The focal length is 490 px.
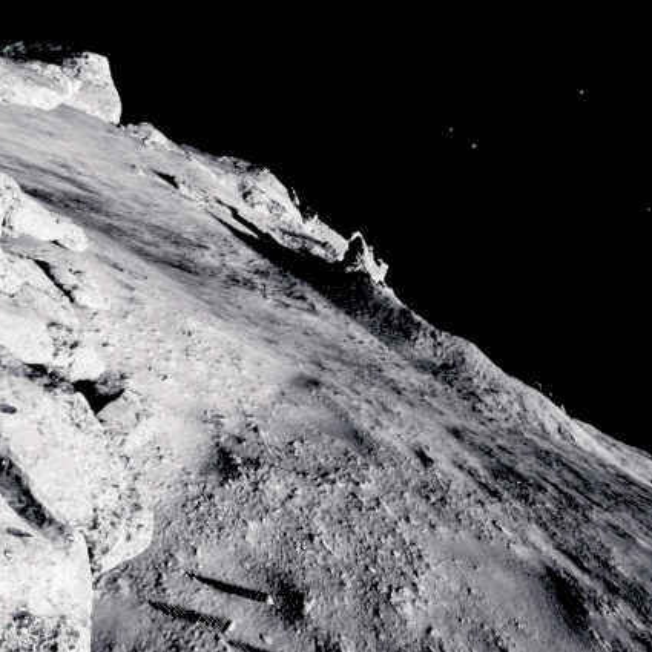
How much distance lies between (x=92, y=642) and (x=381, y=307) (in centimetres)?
2960

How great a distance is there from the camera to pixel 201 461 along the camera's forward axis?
3.51 metres

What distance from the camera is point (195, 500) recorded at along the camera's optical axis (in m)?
3.02

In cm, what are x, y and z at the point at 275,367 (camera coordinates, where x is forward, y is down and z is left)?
(670, 60, 69)

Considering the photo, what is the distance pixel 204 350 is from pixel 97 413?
8.88 ft

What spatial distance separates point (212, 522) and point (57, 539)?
1203mm

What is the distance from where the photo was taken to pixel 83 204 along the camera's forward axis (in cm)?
1938

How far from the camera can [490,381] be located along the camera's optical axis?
27.3 m

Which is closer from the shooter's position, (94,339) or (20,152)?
(94,339)

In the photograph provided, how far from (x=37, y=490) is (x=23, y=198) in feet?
10.6

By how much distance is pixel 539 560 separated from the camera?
451cm

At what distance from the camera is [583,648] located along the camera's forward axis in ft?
10.8

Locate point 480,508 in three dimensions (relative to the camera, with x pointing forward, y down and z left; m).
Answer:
(5.23, 2.03, -1.71)

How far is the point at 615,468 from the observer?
70.4 ft

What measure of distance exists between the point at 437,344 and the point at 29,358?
26951mm

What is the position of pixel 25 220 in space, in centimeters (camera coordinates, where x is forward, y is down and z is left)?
(420, -85, 249)

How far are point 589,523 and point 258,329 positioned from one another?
687 cm

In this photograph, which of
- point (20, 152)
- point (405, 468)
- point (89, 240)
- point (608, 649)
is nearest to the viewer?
point (608, 649)

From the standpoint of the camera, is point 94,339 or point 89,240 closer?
point 94,339

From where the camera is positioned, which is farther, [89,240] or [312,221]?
[312,221]

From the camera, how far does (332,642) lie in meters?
2.34

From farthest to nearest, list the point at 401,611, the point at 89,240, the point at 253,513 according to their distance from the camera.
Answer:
the point at 89,240 → the point at 253,513 → the point at 401,611

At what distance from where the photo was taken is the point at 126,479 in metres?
2.26
